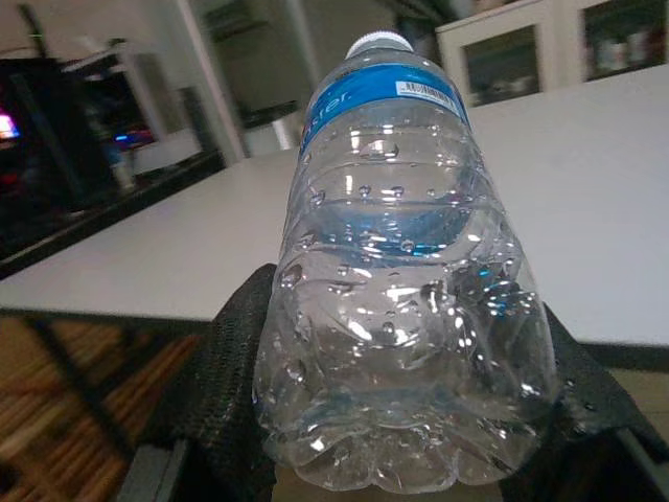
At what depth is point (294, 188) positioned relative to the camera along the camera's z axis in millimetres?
116

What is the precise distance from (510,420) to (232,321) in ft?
0.153

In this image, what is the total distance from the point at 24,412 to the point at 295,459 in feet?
3.936

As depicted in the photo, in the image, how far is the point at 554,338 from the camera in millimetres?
70

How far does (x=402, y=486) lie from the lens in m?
0.070

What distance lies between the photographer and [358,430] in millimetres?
67

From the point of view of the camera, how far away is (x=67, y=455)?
0.889 metres

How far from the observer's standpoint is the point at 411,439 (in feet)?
0.220

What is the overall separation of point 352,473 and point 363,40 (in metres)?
0.161

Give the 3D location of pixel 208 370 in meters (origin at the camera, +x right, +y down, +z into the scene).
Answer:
(-0.020, 0.018, 0.064)

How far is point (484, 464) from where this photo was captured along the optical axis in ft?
0.217

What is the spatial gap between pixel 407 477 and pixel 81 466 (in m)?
1.056

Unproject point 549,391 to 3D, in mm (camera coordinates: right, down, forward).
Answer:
(31, 21, 61)

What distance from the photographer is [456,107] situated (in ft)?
0.410

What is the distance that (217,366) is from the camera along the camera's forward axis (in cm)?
6.5

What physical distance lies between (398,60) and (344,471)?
4.68 inches

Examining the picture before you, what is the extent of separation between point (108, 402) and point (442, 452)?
3.166 ft

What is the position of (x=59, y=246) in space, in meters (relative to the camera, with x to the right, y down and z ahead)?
(-0.674, -0.007, 1.022)
